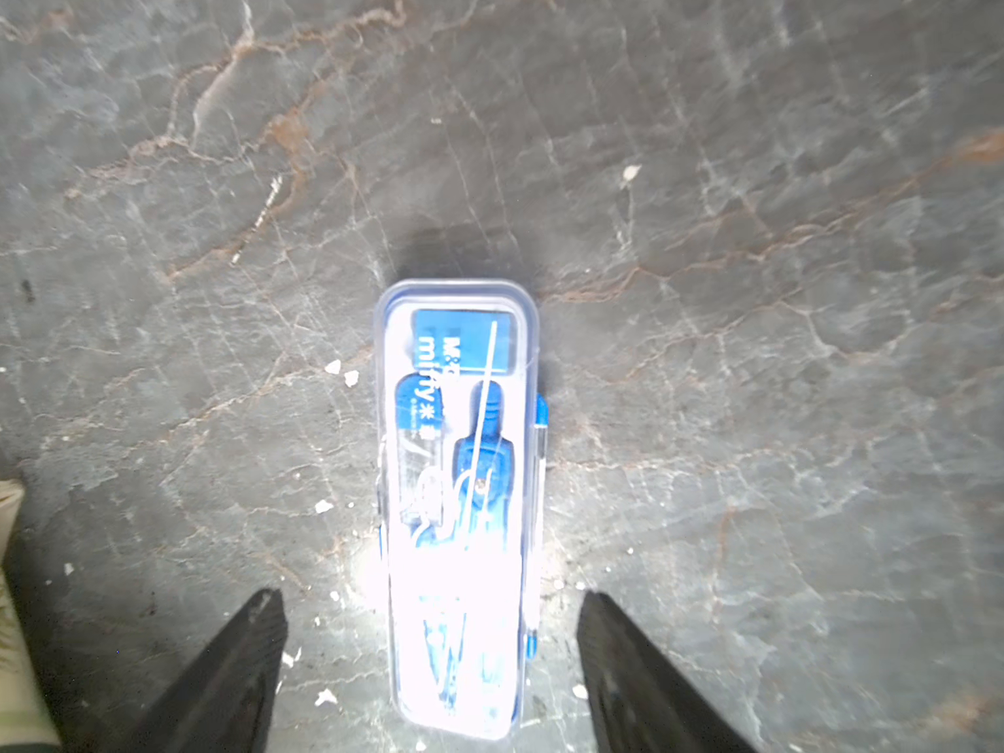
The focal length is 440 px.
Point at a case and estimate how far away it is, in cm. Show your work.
Location: (462, 411)
Endpoints: (381, 511), (540, 507)
Size in the image = √((540 − 381)² + (511 − 507)²) = 159 px
Physical size ≈ 5.4 cm
Distance = focal length × physical size / size in the image = 440 × 5.4 / 159 = 14.9 cm
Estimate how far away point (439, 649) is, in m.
0.159
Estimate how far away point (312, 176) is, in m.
0.140
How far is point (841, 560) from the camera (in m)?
0.139
